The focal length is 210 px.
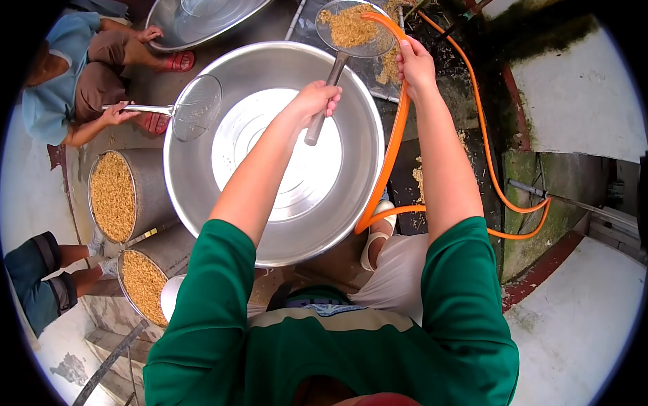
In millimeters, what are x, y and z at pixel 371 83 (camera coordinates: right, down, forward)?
(173, -438, 681)

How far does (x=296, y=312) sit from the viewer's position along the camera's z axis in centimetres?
24.6

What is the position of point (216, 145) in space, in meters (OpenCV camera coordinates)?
(-0.397, -0.211, 0.695)

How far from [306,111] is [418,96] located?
18.1 centimetres

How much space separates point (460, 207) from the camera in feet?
0.802

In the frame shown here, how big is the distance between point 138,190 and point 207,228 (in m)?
0.398

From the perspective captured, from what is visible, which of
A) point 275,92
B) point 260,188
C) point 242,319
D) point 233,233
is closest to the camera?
point 242,319

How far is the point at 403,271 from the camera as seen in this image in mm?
314

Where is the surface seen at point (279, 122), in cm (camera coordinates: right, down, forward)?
(-6.7, -12.1, 30.2)

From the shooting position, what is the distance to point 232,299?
7.93 inches

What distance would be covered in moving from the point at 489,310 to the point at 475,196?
0.154 meters

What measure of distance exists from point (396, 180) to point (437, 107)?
45.8 cm

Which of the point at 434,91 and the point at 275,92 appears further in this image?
the point at 275,92

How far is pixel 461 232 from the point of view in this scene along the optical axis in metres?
0.231

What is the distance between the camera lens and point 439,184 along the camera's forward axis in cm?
26.5

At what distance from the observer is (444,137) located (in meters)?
0.256

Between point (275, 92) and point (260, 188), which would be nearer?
point (260, 188)

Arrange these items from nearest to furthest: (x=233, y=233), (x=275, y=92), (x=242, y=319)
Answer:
(x=242, y=319)
(x=233, y=233)
(x=275, y=92)

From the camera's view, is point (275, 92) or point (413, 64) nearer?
point (413, 64)

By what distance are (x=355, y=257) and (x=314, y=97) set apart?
23.71 inches

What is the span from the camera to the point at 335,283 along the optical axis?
2.596 ft

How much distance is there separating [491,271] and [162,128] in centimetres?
105.4

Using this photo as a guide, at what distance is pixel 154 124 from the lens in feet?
2.014
